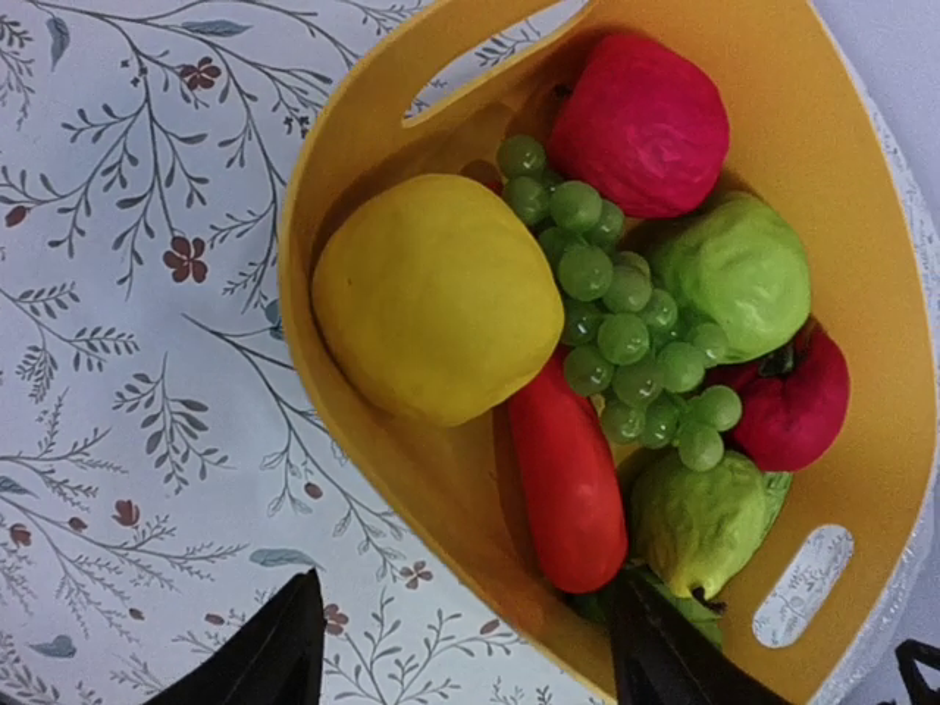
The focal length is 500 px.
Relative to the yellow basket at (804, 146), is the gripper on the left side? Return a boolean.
True

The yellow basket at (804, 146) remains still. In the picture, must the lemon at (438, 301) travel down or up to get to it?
Up

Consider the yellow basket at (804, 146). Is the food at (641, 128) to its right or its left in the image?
Left

